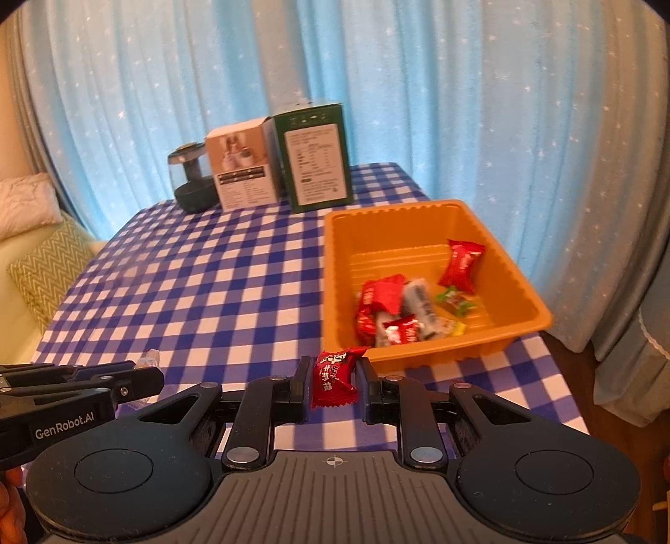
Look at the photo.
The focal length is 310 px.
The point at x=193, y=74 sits 71.9 centimetres from the camera.
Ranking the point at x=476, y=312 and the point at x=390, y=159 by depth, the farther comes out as the point at x=390, y=159.
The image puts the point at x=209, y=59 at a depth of 68.1 centimetres.
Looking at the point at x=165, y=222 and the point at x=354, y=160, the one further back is the point at x=354, y=160.
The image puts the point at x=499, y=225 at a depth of 85.5 centimetres.
